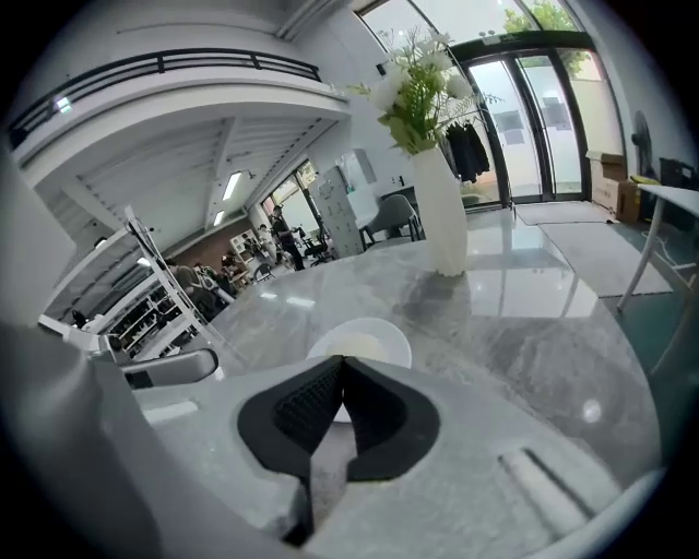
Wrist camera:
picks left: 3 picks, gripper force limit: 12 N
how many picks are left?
There are 3 picks left.
Out of the spot at <465, 300> and the spot at <216, 215>, which one is the farther away?
The spot at <216, 215>.
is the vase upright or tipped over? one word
Upright
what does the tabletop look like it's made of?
Grey marble or similar stone
how far away is the spot at <322, 157> from the camera in this shot
3.01 m.
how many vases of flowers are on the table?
There is one vase of flowers on the table.
